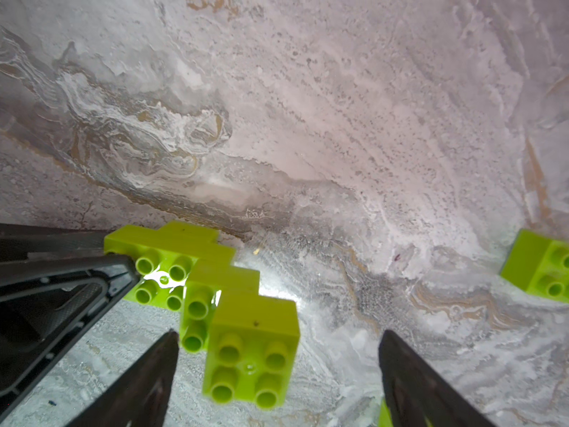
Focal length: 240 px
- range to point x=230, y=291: 3.9 inches.
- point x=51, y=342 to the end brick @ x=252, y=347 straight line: 3.7 inches.
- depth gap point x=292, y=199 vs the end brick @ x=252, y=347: 2.6 inches.
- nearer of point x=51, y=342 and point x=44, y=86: Point x=51, y=342.
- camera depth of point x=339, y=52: 5.1 inches.
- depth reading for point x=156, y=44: 5.1 inches.
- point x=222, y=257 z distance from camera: 4.9 inches.
